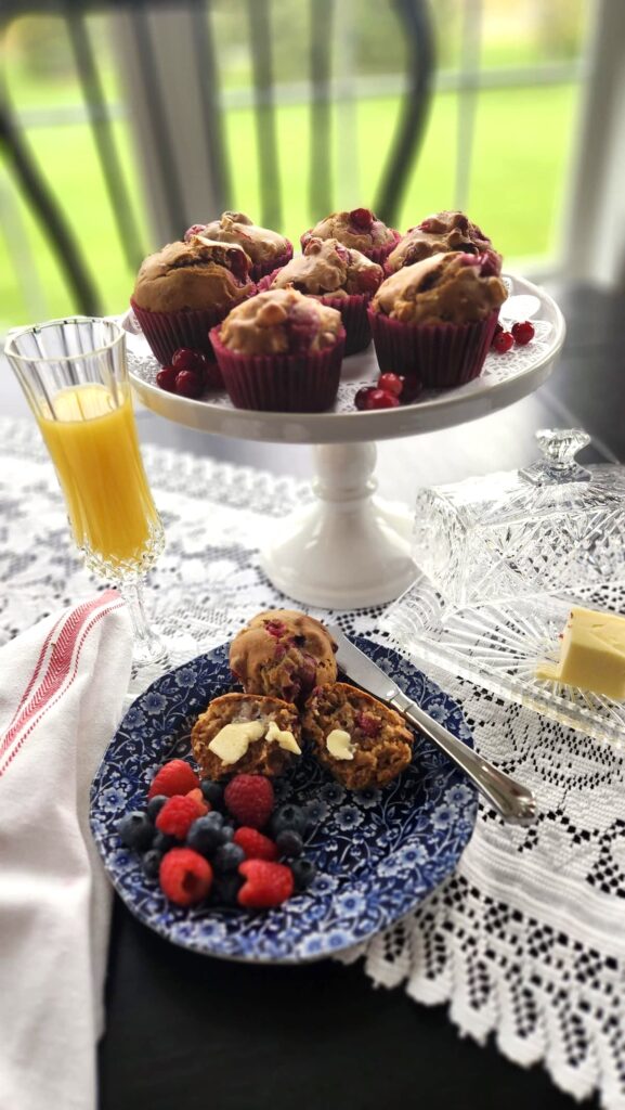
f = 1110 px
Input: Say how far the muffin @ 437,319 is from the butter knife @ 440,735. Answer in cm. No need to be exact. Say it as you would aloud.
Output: Twenty-four centimetres
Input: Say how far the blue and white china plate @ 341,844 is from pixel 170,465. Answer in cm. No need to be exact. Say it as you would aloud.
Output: Forty-three centimetres
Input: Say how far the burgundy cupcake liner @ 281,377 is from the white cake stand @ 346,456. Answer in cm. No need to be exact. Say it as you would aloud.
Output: Eleven centimetres
